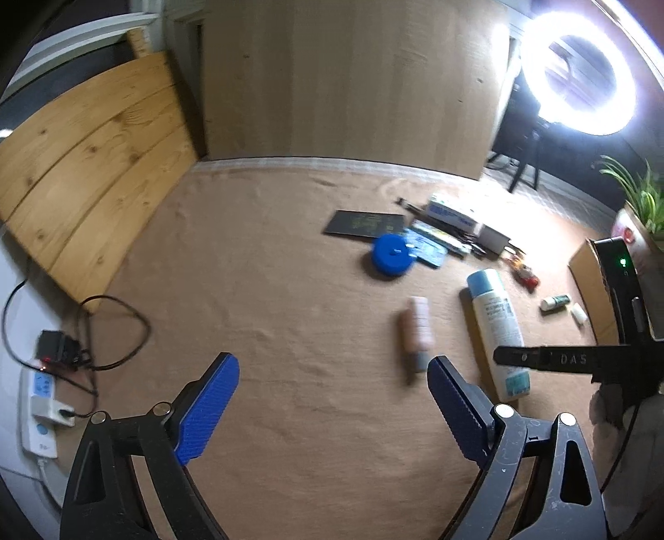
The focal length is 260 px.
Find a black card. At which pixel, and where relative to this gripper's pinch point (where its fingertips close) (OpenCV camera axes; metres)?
(365,224), offset (0.041, -0.108, 0.183)

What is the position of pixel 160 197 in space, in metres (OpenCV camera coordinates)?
(-0.293, -0.145, 0.346)

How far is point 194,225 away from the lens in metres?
0.314

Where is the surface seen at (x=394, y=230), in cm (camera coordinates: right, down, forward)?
(7.5, -6.5, 30.6)

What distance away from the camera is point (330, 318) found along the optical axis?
0.242 m

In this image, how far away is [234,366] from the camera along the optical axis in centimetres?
10.4

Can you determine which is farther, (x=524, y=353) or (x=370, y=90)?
(x=370, y=90)

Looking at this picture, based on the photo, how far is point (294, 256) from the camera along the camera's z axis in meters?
0.286

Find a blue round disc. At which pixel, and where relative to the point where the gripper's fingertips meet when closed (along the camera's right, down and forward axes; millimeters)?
(390, 254), offset (63, -65, 144)

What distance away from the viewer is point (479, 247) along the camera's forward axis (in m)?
0.310

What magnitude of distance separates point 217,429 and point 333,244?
0.232 metres

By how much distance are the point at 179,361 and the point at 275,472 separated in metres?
0.135

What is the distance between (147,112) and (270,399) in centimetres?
47.9

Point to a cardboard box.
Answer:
(593, 286)

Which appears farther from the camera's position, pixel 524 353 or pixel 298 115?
pixel 298 115

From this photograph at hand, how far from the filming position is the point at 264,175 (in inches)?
15.21

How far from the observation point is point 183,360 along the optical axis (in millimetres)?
207

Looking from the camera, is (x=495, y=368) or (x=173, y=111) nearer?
(x=495, y=368)

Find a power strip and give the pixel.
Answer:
[40, 411]

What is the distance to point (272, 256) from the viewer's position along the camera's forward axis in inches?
11.20

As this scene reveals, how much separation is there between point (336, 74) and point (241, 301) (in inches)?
15.23
